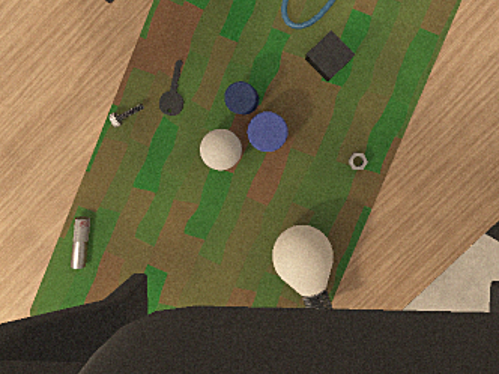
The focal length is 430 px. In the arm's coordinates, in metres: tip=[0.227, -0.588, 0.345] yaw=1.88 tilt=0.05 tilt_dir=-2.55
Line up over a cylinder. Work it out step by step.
Cylinder: at (268, 131)
Spot straight below the gripper: (299, 178)
Offset right in the picture ≈ -0.030 m
Offset up in the picture ≈ 0.048 m
Picture right, in the arm's axes = (cos(yaw), sin(yaw)) = (cos(1.88), sin(1.88)) = (-0.304, 0.953)
Picture up, in the arm's axes = (-sin(yaw), cos(yaw)) = (-0.953, -0.304)
Move = offset right × picture right + offset up × picture up = -0.030 × (-0.304, 0.953) + 0.048 × (-0.953, -0.304) = (-0.037, -0.043) m
Target = tip + move = (0.227, -0.588) + (-0.037, -0.043) = (0.190, -0.631) m
Distance to move = √((-0.037)² + (-0.043)²) = 0.057 m
Lined up to begin with (within 0.02 m)? 0.057 ≥ 0.02, so no
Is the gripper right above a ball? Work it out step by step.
Ball: at (220, 149)
Spot straight below the gripper: (299, 178)
Offset right in the picture ≈ -0.073 m
Offset up in the picture ≈ 0.031 m
Picture right, in the arm's axes = (cos(yaw), sin(yaw)) = (cos(1.88), sin(1.88)) = (-0.304, 0.953)
Picture up, in the arm's axes = (-sin(yaw), cos(yaw)) = (-0.953, -0.304)
Move = offset right × picture right + offset up × picture up = -0.073 × (-0.304, 0.953) + 0.031 × (-0.953, -0.304) = (-0.007, -0.079) m
Target = tip + move = (0.227, -0.588) + (-0.007, -0.079) = (0.220, -0.667) m
Distance to move = √((-0.007)² + (-0.079)²) = 0.079 m
Lined up (within 0.02 m)? 0.079 ≥ 0.02, so no
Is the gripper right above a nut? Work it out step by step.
Nut: at (361, 165)
Spot straight below the gripper: (299, 178)
Offset right in the picture ≈ 0.060 m
Offset up in the picture ≈ 0.014 m
Picture right, in the arm's axes = (cos(yaw), sin(yaw)) = (cos(1.88), sin(1.88)) = (-0.304, 0.953)
Picture up, in the arm's axes = (-sin(yaw), cos(yaw)) = (-0.953, -0.304)
Move = offset right × picture right + offset up × picture up = 0.060 × (-0.304, 0.953) + 0.014 × (-0.953, -0.304) = (-0.032, 0.053) m
Target = tip + move = (0.227, -0.588) + (-0.032, 0.053) = (0.195, -0.535) m
Distance to move = √((-0.032)² + 0.053²) = 0.062 m
Lined up (within 0.02 m)? 0.062 ≥ 0.02, so no
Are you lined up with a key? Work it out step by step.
Key: at (173, 95)
Spot straight below the gripper: (299, 178)
Offset right in the picture ≈ -0.127 m
Offset up in the picture ≈ 0.083 m
Picture right, in the arm's axes = (cos(yaw), sin(yaw)) = (cos(1.88), sin(1.88)) = (-0.304, 0.953)
Picture up, in the arm's axes = (-sin(yaw), cos(yaw)) = (-0.953, -0.304)
Move = offset right × picture right + offset up × picture up = -0.127 × (-0.304, 0.953) + 0.083 × (-0.953, -0.304) = (-0.040, -0.146) m
Target = tip + move = (0.227, -0.588) + (-0.040, -0.146) = (0.187, -0.734) m
Distance to move = √((-0.040)² + (-0.146)²) = 0.151 m
Lined up (within 0.02 m)? 0.151 ≥ 0.02, so no
